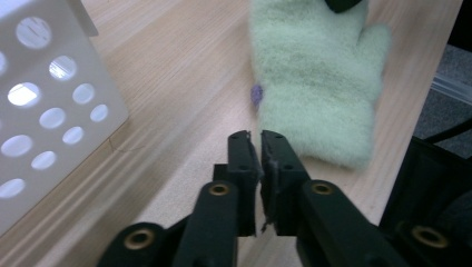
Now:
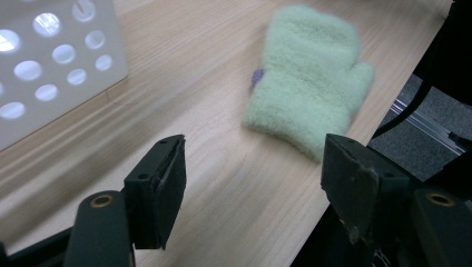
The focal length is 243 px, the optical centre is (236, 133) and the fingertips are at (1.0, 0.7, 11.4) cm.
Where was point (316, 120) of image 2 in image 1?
[339, 128]
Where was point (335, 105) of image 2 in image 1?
[354, 101]
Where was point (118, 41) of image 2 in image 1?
[110, 87]
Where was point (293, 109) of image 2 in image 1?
[310, 126]
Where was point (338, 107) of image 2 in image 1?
[358, 103]
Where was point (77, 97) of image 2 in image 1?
[79, 154]
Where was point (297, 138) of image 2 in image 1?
[325, 158]
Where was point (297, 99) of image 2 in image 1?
[310, 110]
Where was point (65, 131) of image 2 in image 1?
[72, 193]
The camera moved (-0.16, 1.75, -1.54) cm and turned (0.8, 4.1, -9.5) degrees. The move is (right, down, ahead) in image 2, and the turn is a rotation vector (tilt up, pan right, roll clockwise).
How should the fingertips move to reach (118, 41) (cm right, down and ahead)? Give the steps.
Same point in image 1: (110, 87)
Lens distortion: small
Corrected for the turn = (110, 87) rotated by (-0.8, -4.1, 9.5) degrees = (97, 66)
Parallax in y = 66 - 41 = 25 px
Pixels from centre = 66 - 133 = -67 px
Depth = (focal length * move down - pixels from centre * move ahead) / parallax = (243 * 1.75 - (-67) * (-1.54)) / 25 = (425.25 - 103.18) / 25 = 322.07 / 25 = 12.9 cm
Right of the camera = (x - centre x) * depth / focal length = (118 - 236) * 12.9 / 243 = -6.3 cm
Down from the camera = (y - centre y) * depth / focal length = (41 - 133) * 12.9 / 243 = -4.9 cm
From the fingertips = (right, down, depth) - fingertips = (-6.3, -4.9, 12.9) - (1.0, 0.7, 11.4) = (-7.3, -5.6, 1.5) cm
Between the fingers? no
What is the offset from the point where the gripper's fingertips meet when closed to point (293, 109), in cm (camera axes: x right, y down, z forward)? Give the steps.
Same point in image 1: (310, 126)
Lens distortion: small
Corrected for the turn = (310, 126) rotated by (-0.8, -4.1, 9.5) degrees = (291, 140)
Parallax in y = 140 - 109 = 31 px
Pixels from centre = 140 - 133 = 7 px
Depth = (focal length * move down - pixels from centre * move ahead) / parallax = (243 * 1.75 - 7 * (-1.54)) / 31 = (425.25 - (-10.78)) / 31 = 436.03 / 31 = 14.1 cm
Right of the camera = (x - centre x) * depth / focal length = (293 - 236) * 14.1 / 243 = 3.3 cm
Down from the camera = (y - centre y) * depth / focal length = (109 - 133) * 14.1 / 243 = -1.4 cm
From the fingertips = (right, down, depth) - fingertips = (3.3, -1.4, 14.1) - (1.0, 0.7, 11.4) = (2.3, -2.1, 2.7) cm
Between the fingers? no
